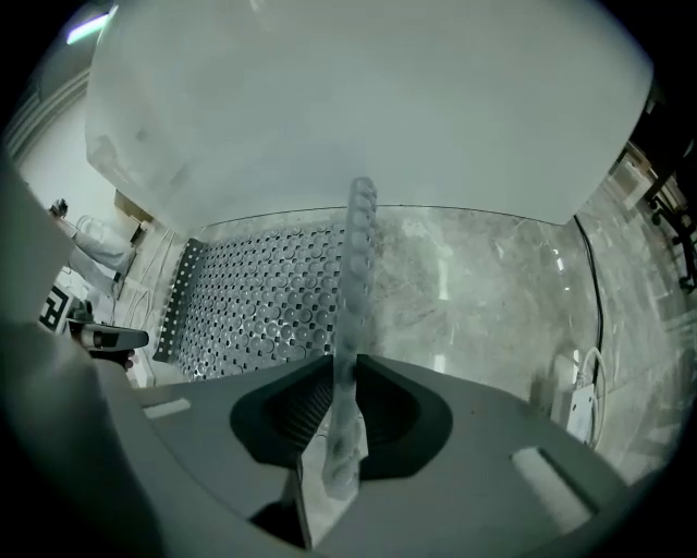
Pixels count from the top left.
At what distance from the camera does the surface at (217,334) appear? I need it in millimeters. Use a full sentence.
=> The surface at (217,334) sits 307 millimeters from the camera.
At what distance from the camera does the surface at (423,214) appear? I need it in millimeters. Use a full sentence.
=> The surface at (423,214) sits 318 millimeters from the camera.
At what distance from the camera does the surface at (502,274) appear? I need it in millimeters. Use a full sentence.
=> The surface at (502,274) sits 237 millimeters from the camera.
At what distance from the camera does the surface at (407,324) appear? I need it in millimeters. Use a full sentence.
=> The surface at (407,324) sits 249 millimeters from the camera.
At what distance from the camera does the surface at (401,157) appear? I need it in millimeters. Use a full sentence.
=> The surface at (401,157) sits 233 millimeters from the camera.
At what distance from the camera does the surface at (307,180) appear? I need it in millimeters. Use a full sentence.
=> The surface at (307,180) sits 307 millimeters from the camera.
